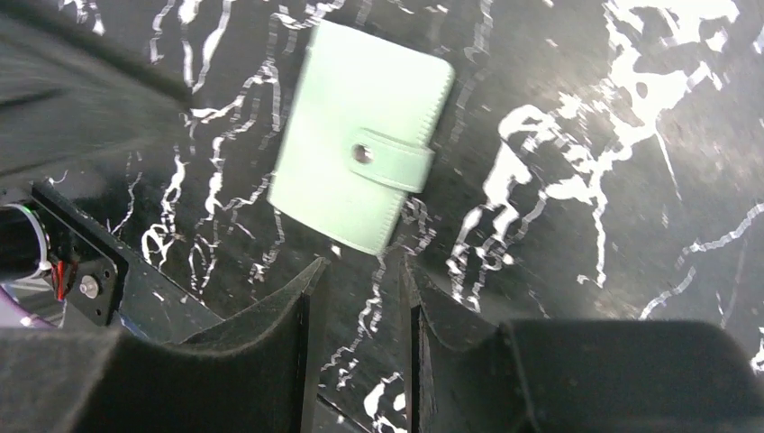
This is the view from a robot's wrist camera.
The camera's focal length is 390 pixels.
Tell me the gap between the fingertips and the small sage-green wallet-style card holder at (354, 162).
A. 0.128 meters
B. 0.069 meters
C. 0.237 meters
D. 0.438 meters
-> B
